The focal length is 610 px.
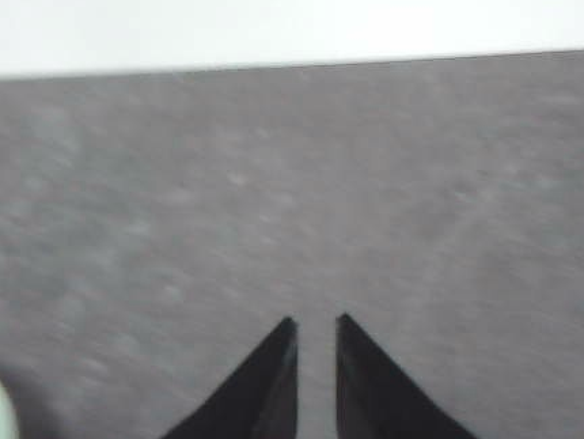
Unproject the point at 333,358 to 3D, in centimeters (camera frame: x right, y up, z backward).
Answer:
(2.1, -6.9, -30.9)

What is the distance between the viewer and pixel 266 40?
2.267 ft

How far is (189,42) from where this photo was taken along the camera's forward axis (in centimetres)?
69.3

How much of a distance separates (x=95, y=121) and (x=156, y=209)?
197 mm

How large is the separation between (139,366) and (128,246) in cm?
11.4

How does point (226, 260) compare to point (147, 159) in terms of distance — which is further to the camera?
point (147, 159)

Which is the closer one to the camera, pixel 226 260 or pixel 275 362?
pixel 275 362

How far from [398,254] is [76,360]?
7.58 inches

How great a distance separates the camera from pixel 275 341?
0.110 meters

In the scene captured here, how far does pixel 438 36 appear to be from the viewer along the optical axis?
688mm

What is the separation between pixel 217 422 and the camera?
0.276 ft

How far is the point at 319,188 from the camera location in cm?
46.1

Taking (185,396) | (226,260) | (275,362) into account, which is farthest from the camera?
(226,260)

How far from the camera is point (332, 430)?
0.894ft

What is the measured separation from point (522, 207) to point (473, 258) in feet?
0.248

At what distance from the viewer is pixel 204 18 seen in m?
0.678

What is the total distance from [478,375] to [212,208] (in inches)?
8.89

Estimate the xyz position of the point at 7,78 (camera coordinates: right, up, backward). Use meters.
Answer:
(-0.328, 0.164, -0.717)

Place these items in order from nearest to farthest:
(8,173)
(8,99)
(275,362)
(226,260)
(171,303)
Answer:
(275,362)
(171,303)
(226,260)
(8,173)
(8,99)

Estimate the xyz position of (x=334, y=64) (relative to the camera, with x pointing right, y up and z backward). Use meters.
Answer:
(0.050, 0.182, -0.709)

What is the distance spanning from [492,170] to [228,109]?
0.883ft

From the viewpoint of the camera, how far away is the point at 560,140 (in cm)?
50.9

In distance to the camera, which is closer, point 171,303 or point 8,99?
point 171,303
